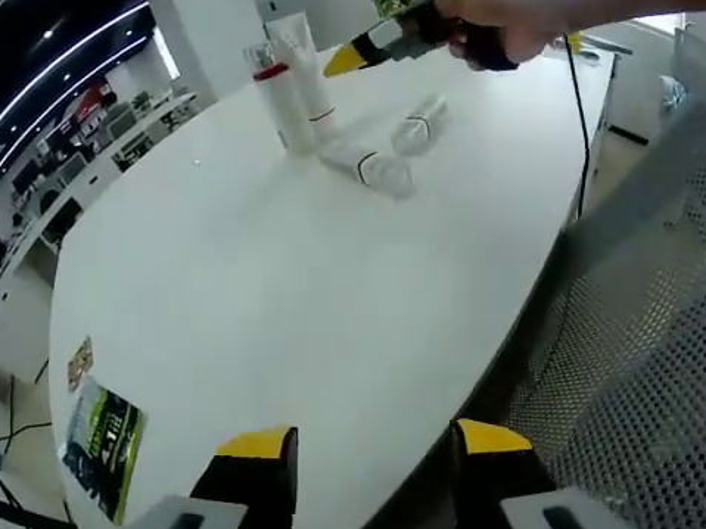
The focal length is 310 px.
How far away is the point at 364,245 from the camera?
24.9cm

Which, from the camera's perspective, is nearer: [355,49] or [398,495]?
[398,495]

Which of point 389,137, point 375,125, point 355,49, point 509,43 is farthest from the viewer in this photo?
point 375,125

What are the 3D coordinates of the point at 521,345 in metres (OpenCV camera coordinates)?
(0.106, 0.050, 0.172)

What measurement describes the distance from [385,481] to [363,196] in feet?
0.781

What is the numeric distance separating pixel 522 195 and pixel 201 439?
12.63 inches

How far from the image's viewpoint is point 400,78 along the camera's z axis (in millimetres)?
539

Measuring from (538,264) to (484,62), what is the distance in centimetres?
19.1

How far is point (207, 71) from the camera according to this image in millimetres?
2087

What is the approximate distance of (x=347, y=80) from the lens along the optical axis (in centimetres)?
61.9

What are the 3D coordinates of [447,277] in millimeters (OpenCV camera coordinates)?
(64, 9, 207)

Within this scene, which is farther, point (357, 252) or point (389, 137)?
point (389, 137)

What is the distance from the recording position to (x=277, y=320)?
0.733ft

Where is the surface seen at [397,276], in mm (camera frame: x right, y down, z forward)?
(31, 8, 219)

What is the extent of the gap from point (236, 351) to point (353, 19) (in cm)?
314.0

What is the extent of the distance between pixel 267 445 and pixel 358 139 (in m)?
0.370

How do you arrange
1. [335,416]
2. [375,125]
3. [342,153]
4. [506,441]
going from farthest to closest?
[375,125], [342,153], [335,416], [506,441]

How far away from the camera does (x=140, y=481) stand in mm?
157

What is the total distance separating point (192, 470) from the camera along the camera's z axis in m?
0.158

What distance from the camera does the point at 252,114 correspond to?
0.637 meters

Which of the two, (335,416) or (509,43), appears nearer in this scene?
(335,416)

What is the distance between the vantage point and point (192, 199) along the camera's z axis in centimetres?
41.8

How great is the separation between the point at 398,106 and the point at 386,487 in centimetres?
46.7
